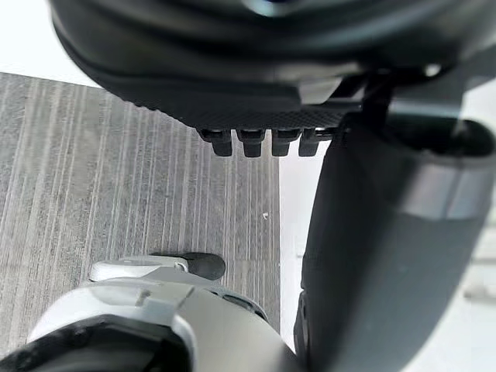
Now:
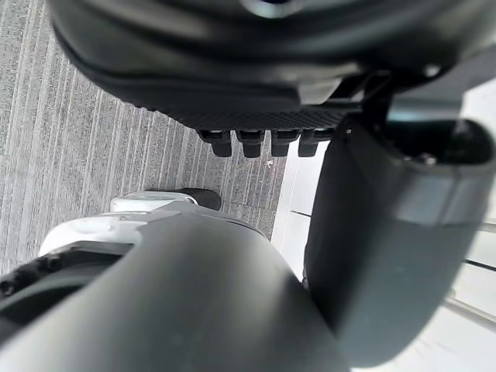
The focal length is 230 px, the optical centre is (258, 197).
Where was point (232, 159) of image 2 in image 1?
[230, 216]
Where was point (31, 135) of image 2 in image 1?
[26, 225]
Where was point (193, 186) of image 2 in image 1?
[195, 250]
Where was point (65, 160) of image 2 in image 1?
[63, 245]
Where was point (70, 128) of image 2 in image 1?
[69, 212]
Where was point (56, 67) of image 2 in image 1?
[54, 158]
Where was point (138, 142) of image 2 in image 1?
[138, 215]
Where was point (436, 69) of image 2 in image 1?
on the gripper
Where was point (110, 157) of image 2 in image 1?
[110, 235]
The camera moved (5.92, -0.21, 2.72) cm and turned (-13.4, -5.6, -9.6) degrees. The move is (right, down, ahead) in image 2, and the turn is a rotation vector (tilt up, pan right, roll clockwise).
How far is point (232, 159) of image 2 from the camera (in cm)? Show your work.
Match in image 1: (230, 216)
Lens distortion: small
With the camera's turn undone = (230, 216) rotated by (13.4, 5.6, 9.6) degrees = (254, 159)
Parallax in x = 254 - 232 = 22 px
Pixels from centre = 254 - 258 = -4 px
Depth = (focal length * move right - pixels from centre * move ahead) / parallax = (230 * 5.92 - (-4) * 2.72) / 22 = (1361.6 - (-10.88)) / 22 = 1372.48 / 22 = 62.4 cm
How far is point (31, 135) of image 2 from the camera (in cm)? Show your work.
Match in image 1: (26, 225)
Lens distortion: small
With the camera's turn undone = (26, 225) rotated by (13.4, 5.6, 9.6) degrees = (67, 136)
Parallax in x = 67 - 31 = 36 px
Pixels from centre = 67 - 258 = -191 px
Depth = (focal length * move right - pixels from centre * move ahead) / parallax = (230 * 5.92 - (-191) * 2.72) / 36 = (1361.6 - (-519.52)) / 36 = 1881.12 / 36 = 52.3 cm
